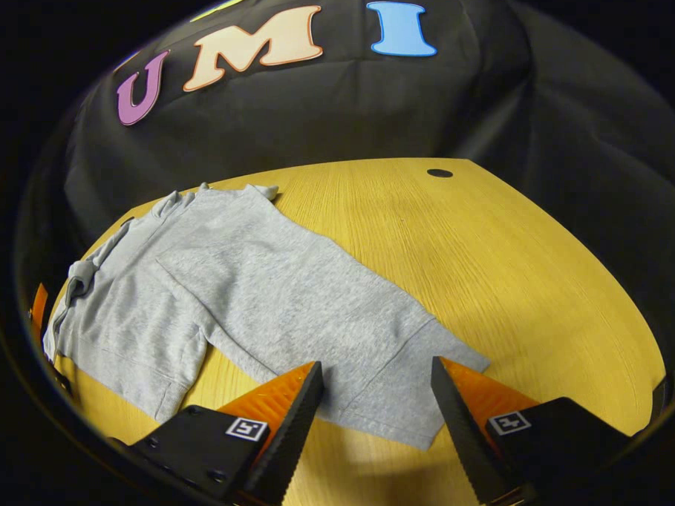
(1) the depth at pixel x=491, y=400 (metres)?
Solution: 0.070 m
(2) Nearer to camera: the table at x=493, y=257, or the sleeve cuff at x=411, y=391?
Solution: The sleeve cuff
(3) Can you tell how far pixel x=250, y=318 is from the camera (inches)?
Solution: 7.7 in
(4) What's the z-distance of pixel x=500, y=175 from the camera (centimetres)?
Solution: 65.7 cm
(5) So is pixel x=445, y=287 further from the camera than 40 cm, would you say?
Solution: No
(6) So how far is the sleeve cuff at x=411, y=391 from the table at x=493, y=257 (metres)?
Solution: 0.200 m
